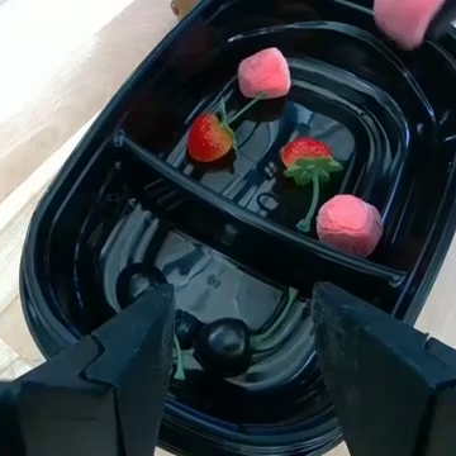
the black tupperware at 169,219 depth along approach from fingertips	4.3 in
fingertip move to the fruit at 309,162	1.9 in to the right, 0.6 in up, 4.6 in forward
end effector lateral offset to the black tupperware	1.0 in to the left
